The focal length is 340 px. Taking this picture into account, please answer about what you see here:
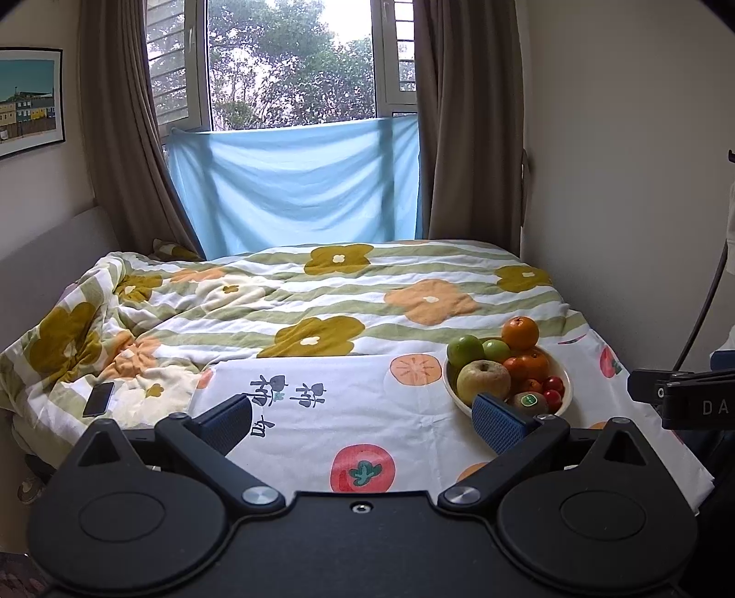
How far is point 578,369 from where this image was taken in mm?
491

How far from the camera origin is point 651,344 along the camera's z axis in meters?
0.753

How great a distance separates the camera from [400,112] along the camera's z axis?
1.456 m

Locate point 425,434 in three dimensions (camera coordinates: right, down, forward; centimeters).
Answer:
(8.2, 14.7, 41.7)

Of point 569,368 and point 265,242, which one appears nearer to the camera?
point 569,368

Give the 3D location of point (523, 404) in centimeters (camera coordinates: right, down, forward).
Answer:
(20.5, 10.6, 38.9)

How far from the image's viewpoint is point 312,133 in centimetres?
147.4

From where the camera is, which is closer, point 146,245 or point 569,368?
point 569,368

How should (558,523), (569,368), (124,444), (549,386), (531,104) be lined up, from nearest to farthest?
1. (558,523)
2. (124,444)
3. (549,386)
4. (569,368)
5. (531,104)

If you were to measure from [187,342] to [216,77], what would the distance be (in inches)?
52.77

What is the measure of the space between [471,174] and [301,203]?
0.847m

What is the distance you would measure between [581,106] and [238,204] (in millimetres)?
1624

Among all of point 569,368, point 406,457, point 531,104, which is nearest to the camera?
point 406,457

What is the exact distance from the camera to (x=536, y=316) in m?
0.925

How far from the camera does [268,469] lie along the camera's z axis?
0.378 meters

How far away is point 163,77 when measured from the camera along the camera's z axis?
1.214m

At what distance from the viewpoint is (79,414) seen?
24.91 inches

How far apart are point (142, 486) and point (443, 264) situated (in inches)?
50.66

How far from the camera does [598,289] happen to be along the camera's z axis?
1.008m

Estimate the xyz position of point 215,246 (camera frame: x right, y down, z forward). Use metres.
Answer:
(-0.790, -0.400, 1.714)

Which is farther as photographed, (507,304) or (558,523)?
(507,304)

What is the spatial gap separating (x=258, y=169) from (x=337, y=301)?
0.928 meters

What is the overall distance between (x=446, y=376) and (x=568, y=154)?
44.96 inches
